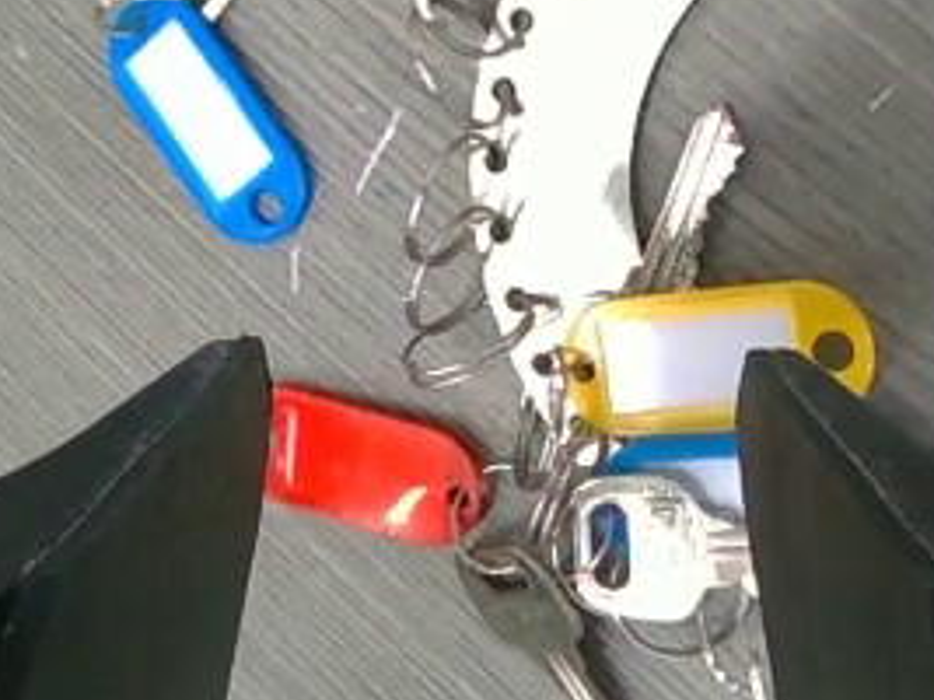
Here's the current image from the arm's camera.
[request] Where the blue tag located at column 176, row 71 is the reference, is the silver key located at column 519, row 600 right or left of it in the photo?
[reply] right
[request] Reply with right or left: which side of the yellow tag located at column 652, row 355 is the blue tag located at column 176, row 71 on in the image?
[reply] left
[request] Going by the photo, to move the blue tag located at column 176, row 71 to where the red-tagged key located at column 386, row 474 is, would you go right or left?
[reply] right
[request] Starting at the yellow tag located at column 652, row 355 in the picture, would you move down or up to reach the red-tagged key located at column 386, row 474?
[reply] down
